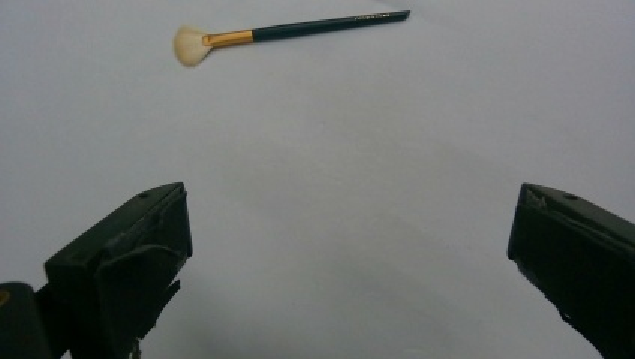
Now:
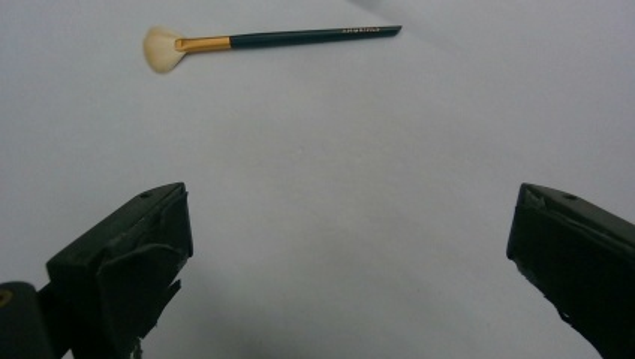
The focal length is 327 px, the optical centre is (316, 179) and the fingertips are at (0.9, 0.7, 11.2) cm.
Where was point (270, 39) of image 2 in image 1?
[288, 30]
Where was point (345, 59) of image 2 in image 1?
[359, 43]
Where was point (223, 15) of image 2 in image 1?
[241, 13]
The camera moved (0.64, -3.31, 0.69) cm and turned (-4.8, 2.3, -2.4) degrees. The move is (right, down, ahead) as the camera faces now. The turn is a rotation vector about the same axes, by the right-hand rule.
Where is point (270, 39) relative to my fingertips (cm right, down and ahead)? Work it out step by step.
In image 1: (288, 30)
Lens distortion: small
Corrected for the turn = (288, 30) rotated by (4.8, -2.3, 2.4) degrees = (280, -7)
Disparity in y = -7 - 39 = -46 px
Pixels from centre = -7 - 179 = -186 px
Depth = (focal length × move down - pixels from centre × move ahead) / disparity = (327 × (-3.31) - (-186) × 0.69) / (-46) = (-1082.37 - (-128.34)) / (-46) = -954.03 / (-46) = 20.7 cm
Right of the camera = (x - centre x) × depth / focal length = (270 - 316) × 20.7 / 327 = -2.9 cm
Down from the camera = (y - centre y) × depth / focal length = (39 - 179) × 20.7 / 327 = -8.9 cm
Offset = (right, down, depth) - fingertips = (-2.9, -8.9, 20.7) - (0.9, 0.7, 11.2) = (-3.8, -9.6, 9.5) cm
Would the fingertips close on that exact spot? no
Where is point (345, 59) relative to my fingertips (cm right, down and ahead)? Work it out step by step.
In image 1: (359, 43)
Lens distortion: small
Corrected for the turn = (359, 43) rotated by (4.8, -2.3, 2.4) degrees = (354, 12)
Disparity in y = 12 - 59 = -47 px
Pixels from centre = 12 - 179 = -167 px
Depth = (focal length × move down - pixels from centre × move ahead) / disparity = (327 × (-3.31) - (-167) × 0.69) / (-47) = (-1082.37 - (-115.23)) / (-47) = -967.14 / (-47) = 20.6 cm
Right of the camera = (x - centre x) × depth / focal length = (345 - 316) × 20.6 / 327 = 1.8 cm
Down from the camera = (y - centre y) × depth / focal length = (59 - 179) × 20.6 / 327 = -7.6 cm
Offset = (right, down, depth) - fingertips = (1.8, -7.6, 20.6) - (0.9, 0.7, 11.2) = (0.9, -8.3, 9.4) cm
Would the fingertips close on that exact spot? no
